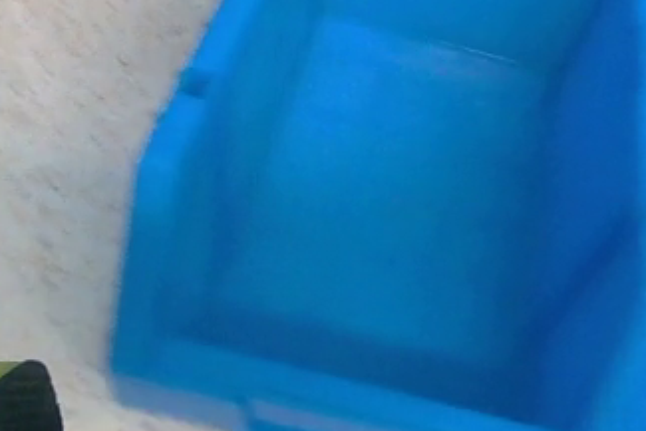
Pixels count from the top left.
Q: How far to the left or right of where the gripper is pointing is the tray seen at [575, 183]?
A: right: 5.9 centimetres
Q: Forward gap along the gripper's pointing direction between gripper tips and the tray seen at [575, 183]?
A: 20.0 centimetres
